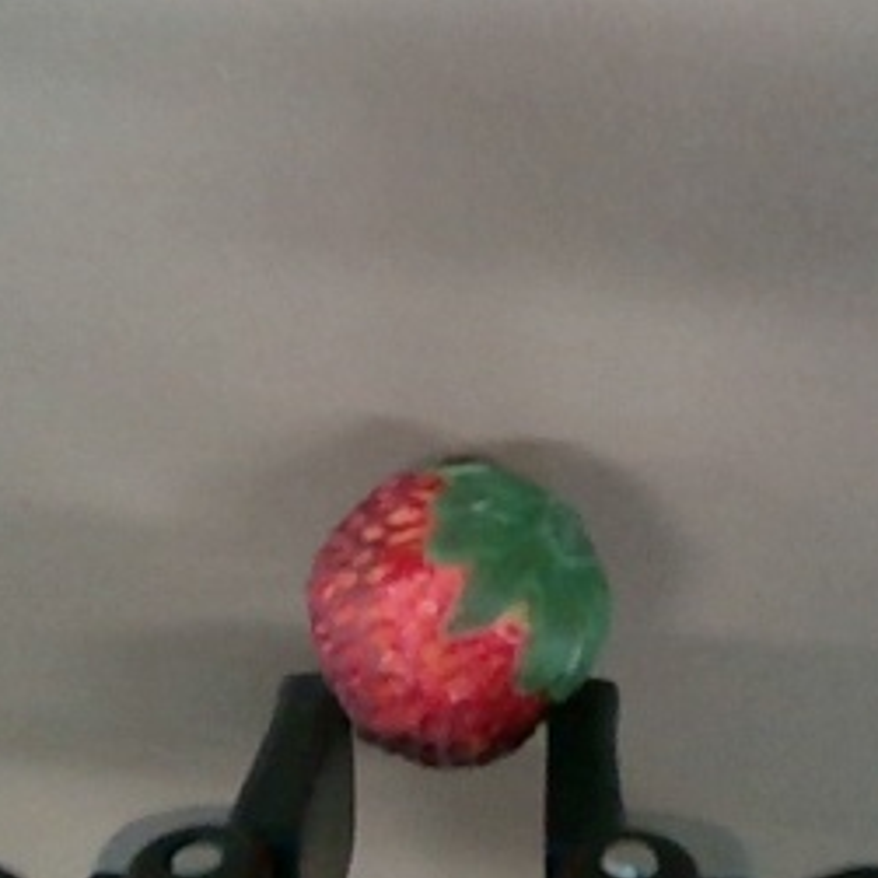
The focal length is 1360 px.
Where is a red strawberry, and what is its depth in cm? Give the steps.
Position in the image: (459, 603)
Edge pixels: (348, 714), (561, 501)
Span in pixels = √((561 − 348)² + (714 − 501)²) = 301 px
Actual span ≈ 3.3 cm
Depth = focal length × actual span / span in pixels = 1360 × 3.3 / 301 = 14.9 cm
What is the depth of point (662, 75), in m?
0.15
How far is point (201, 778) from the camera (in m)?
0.18
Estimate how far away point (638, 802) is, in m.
0.18
